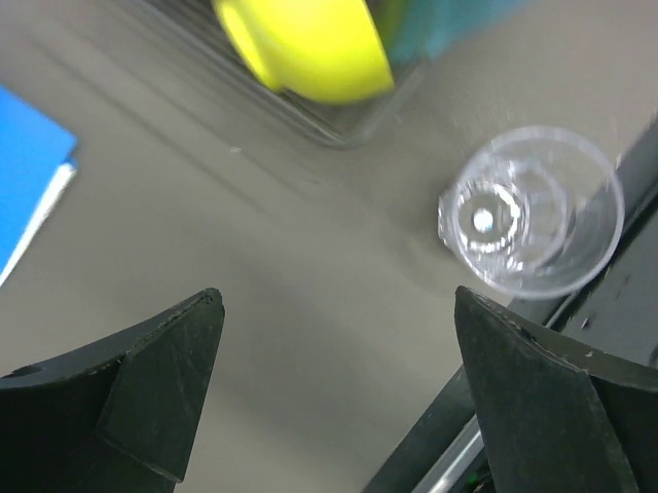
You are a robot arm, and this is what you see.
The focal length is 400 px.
Input: How far away from the viewer does the spot at pixel (376, 372) sit in centimetres? No need to be exact. Write numbers in words.
Output: Thirty centimetres
Input: What depth does the camera see the spot at pixel (295, 103) at in centimetres? No need to be exact. Write numbers in words.
Output: Twenty-nine centimetres
Input: Depth estimate for the spot at pixel (415, 454), please. (Unit: centimetres) No need to be exact. Write numbers in words.
Output: Thirty centimetres
Input: Judging from the image, how far is the spot at pixel (376, 372) from the spot at pixel (446, 338) in centimetres? No need to be exact. Write numbers in words.
Output: Six centimetres
